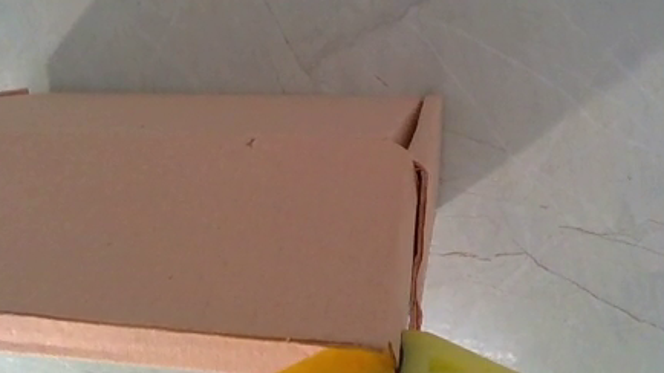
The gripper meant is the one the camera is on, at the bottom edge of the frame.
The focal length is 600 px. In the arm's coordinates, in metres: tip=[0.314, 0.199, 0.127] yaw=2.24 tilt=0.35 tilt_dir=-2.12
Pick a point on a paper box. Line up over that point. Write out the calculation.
Paper box: pixel (201, 233)
Going straight down, the gripper lands at: (435, 197)
Error right in the picture ~ -0.029 m
Error up in the picture ~ 0.022 m, ignoring height (the point only appears below the landing spot because of the viewpoint)
Picture right, in the arm's axes = (cos(yaw), sin(yaw)) = (cos(2.24), sin(2.24)) = (-0.620, 0.784)
Picture up, in the arm's axes = (-sin(yaw), cos(yaw)) = (-0.784, -0.620)
Move = error right * picture right + error up * picture up = -0.029 * (-0.620, 0.784) + 0.022 * (-0.784, -0.620) = (0.001, -0.036) m
Goal = tip + move = (0.314, 0.199) + (0.001, -0.036) = (0.315, 0.163) m
Distance to move = sqrt(0.001**2 + (-0.036)**2) = 0.036 m
Lined up to begin with (within 0.02 m)? 0.036 >= 0.02, so no
